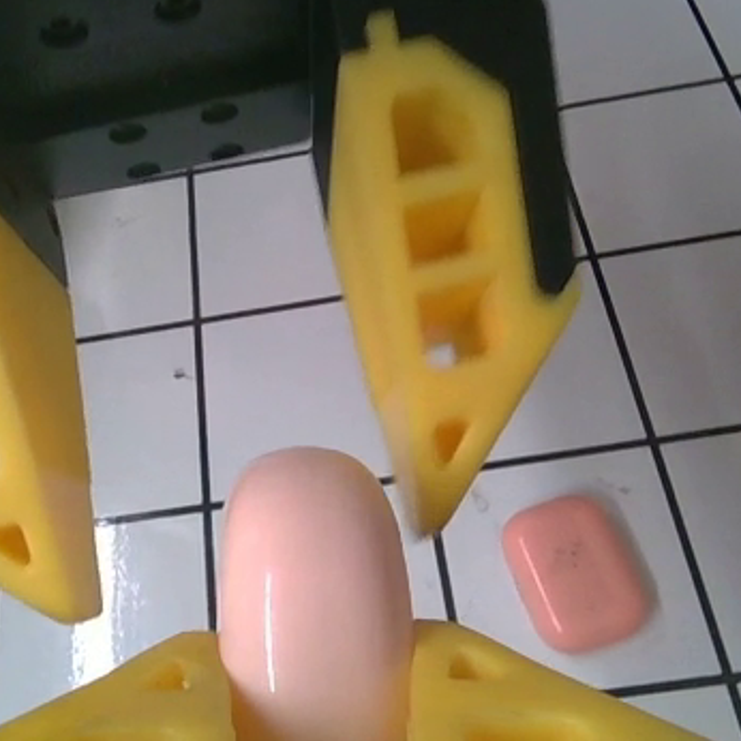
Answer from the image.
Prompt: Ignore everything else; how wide is the salmon rounded block seen at column 577, row 570 (millimeters)?
Response: Approximately 53 millimetres

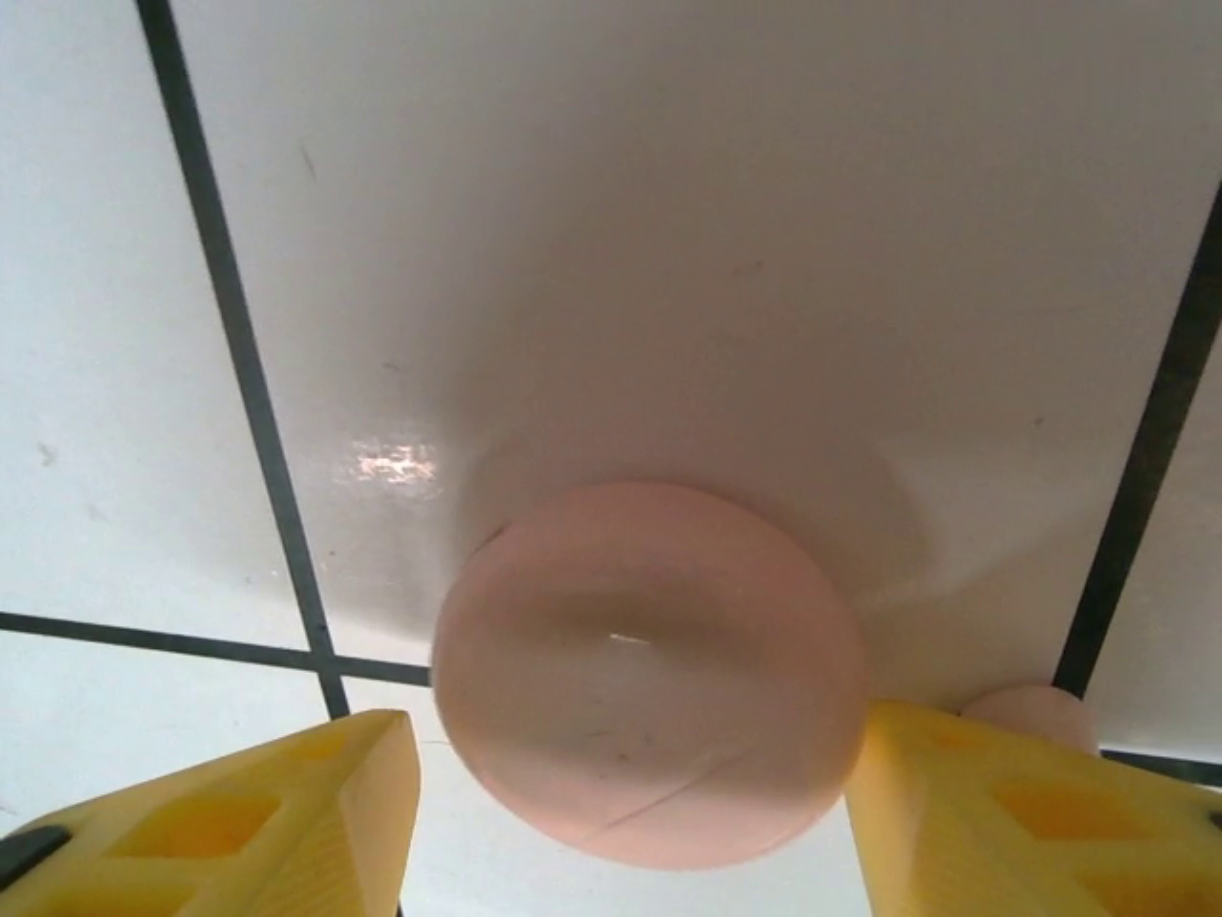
Prompt: Ignore everything else; how wide is the disc seen at column 646, row 631 (millimeters)?
Response: Approximately 48 millimetres

